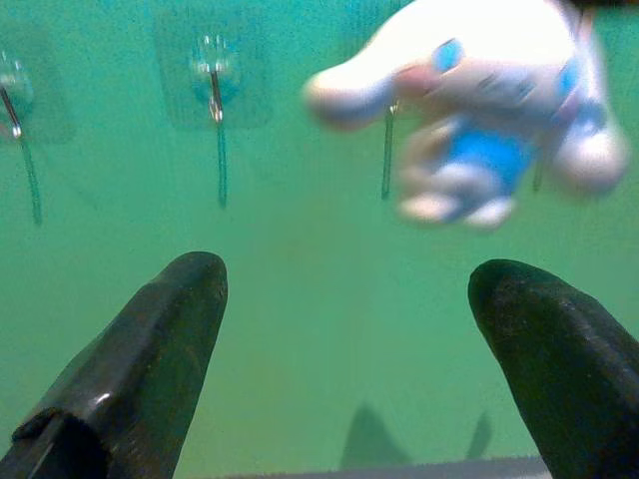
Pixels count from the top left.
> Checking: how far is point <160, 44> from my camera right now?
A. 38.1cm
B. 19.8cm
B
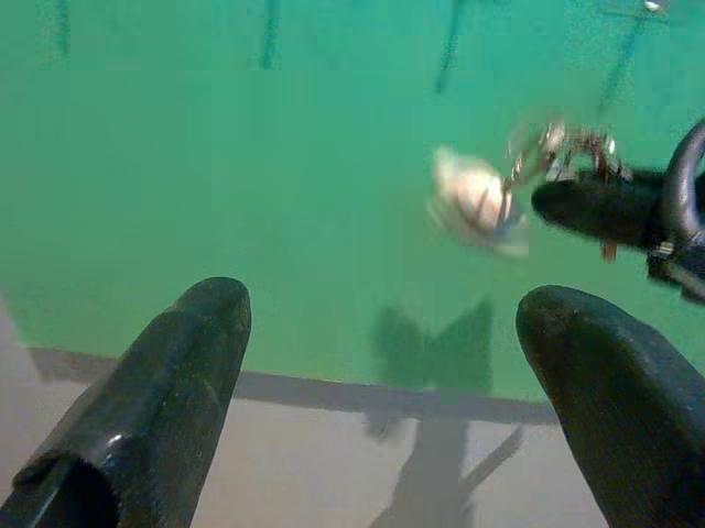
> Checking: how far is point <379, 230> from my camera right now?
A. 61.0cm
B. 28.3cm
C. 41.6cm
B
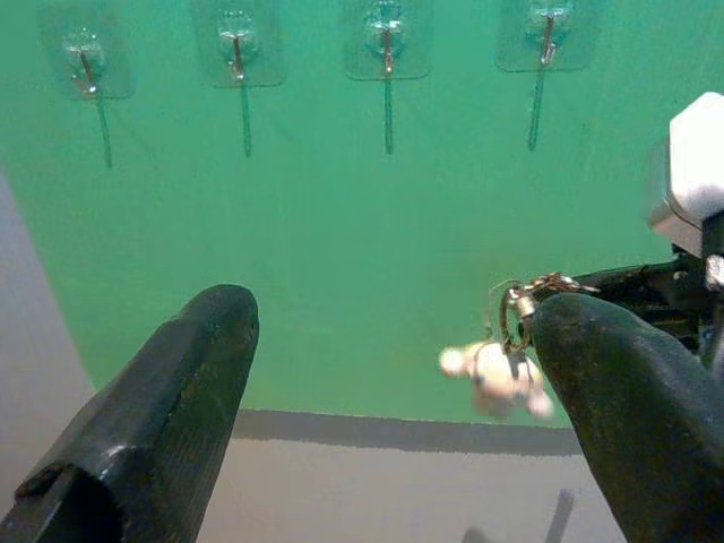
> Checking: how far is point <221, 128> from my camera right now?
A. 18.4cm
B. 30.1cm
B
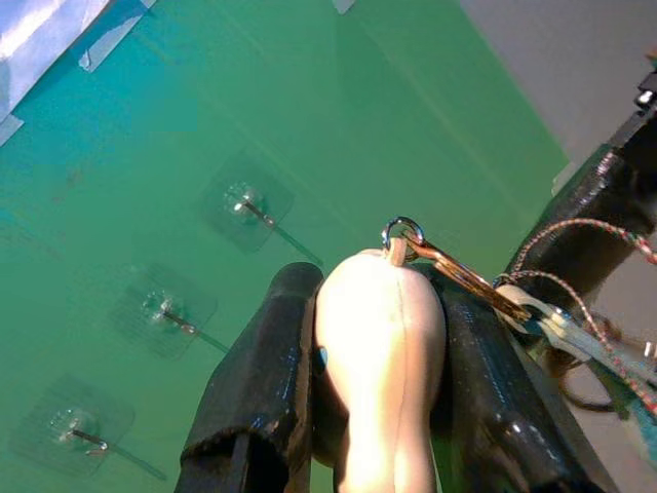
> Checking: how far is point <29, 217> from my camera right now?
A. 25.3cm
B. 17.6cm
A
